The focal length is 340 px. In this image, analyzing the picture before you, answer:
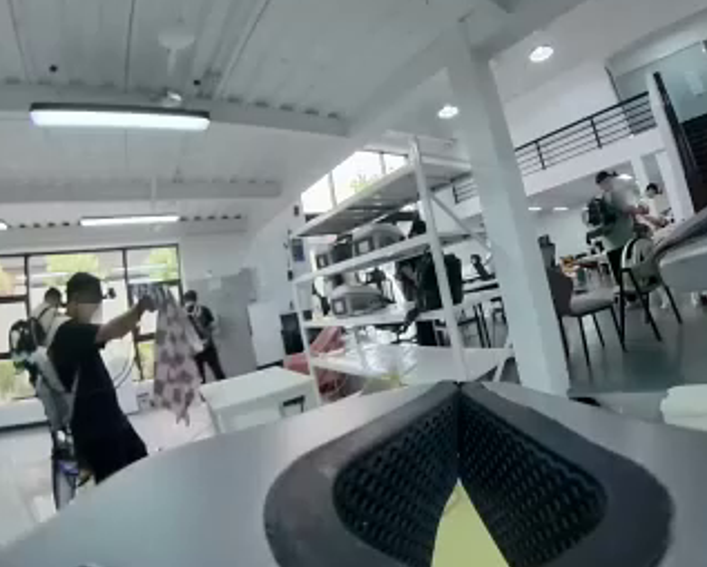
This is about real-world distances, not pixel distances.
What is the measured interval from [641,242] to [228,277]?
5.986 metres

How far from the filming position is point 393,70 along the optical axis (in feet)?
8.218

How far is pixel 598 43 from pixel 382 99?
7197 millimetres

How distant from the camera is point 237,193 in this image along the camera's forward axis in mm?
4692

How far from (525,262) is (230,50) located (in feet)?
8.015

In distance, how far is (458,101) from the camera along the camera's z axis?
200.5cm

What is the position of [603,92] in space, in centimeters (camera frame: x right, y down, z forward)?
(602.3, -468.6, 590.9)

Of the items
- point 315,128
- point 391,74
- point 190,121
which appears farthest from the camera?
point 315,128

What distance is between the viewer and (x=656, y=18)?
13.248 feet

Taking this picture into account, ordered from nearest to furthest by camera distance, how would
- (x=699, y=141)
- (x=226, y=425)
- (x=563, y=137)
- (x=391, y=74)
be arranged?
(x=226, y=425) → (x=391, y=74) → (x=699, y=141) → (x=563, y=137)

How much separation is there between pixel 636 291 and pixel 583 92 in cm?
729.9

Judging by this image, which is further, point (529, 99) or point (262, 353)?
point (529, 99)

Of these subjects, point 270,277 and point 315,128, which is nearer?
point 315,128

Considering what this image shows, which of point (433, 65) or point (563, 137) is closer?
point (433, 65)

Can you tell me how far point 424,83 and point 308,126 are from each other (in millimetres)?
1230

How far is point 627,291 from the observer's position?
2.185 meters

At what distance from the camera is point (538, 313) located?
6.038 feet

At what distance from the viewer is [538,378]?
6.157 ft

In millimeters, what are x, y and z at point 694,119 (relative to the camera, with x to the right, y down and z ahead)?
(7047, -3289, 4147)

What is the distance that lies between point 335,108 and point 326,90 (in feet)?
1.127

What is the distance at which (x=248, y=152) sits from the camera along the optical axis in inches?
149.65

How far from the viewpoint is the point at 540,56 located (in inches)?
231.30

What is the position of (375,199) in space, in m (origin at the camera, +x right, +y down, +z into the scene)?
(0.154, -0.627, 2.508)
